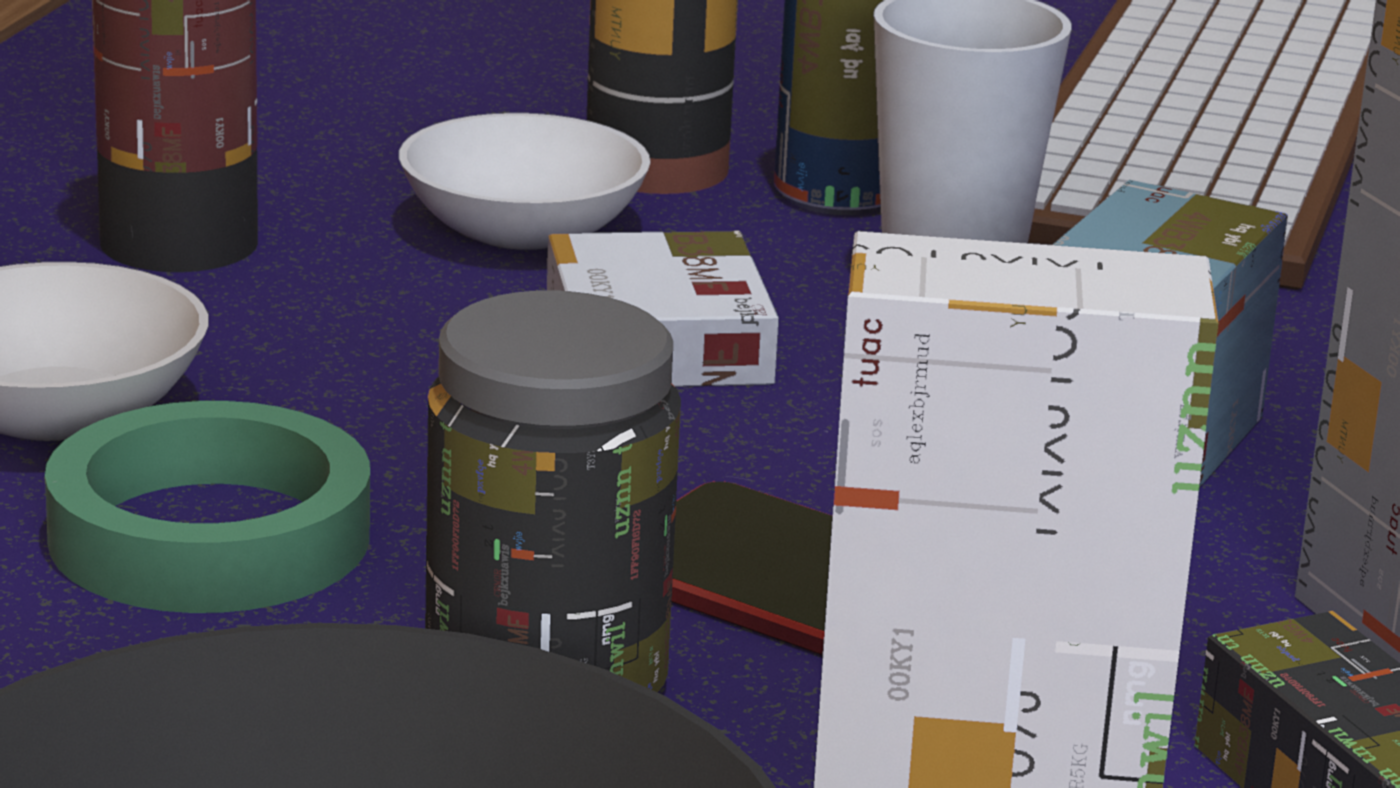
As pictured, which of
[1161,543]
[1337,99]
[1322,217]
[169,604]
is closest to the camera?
[1161,543]

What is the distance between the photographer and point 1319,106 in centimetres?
143.8

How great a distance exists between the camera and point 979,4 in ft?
4.155

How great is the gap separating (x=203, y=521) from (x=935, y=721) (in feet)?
1.069

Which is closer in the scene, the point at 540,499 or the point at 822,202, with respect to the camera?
the point at 540,499

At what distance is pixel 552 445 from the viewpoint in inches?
36.33

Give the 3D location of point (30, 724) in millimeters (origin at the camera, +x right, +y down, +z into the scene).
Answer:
(-177, 87, 887)

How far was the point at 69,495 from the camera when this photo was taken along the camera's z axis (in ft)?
3.398

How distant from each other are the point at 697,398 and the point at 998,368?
0.389m

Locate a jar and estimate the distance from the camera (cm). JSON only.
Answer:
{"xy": [555, 479], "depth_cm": 92.5}

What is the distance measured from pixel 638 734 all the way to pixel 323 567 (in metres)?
0.175

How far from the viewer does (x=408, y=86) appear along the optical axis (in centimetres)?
145.8

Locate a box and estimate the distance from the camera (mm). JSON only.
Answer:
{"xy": [682, 295], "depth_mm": 1194}

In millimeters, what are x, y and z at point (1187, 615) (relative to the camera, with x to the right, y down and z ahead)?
(152, 69, 1049)

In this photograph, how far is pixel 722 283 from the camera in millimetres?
1205

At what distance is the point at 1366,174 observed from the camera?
995 mm

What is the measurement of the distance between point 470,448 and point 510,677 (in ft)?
0.212

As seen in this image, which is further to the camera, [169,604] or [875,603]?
[169,604]

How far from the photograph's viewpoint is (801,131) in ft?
4.369
